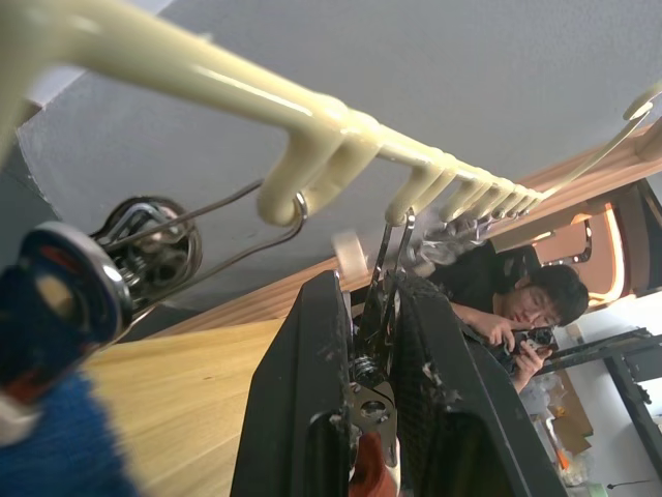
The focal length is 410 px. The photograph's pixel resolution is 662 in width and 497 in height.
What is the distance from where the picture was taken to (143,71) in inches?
2.44

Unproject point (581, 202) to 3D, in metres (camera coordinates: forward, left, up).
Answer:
(0.388, -0.247, 0.043)

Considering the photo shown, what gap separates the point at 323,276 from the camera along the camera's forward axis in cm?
8.5

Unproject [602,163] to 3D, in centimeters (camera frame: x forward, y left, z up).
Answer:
(37.8, -26.1, 7.9)

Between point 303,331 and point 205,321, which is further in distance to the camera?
point 205,321

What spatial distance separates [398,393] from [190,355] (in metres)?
0.31

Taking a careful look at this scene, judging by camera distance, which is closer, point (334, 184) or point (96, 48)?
point (96, 48)

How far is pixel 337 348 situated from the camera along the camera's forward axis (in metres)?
0.07

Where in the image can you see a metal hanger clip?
(374, 312)

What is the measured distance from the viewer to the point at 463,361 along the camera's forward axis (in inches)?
2.59

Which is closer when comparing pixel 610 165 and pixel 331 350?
pixel 331 350

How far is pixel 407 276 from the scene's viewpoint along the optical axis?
0.09 metres

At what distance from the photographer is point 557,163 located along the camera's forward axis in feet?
1.32

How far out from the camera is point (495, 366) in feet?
0.23

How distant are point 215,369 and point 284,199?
32.2cm

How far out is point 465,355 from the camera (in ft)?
0.22

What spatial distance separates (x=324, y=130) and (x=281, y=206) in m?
0.02

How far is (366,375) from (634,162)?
0.40 meters
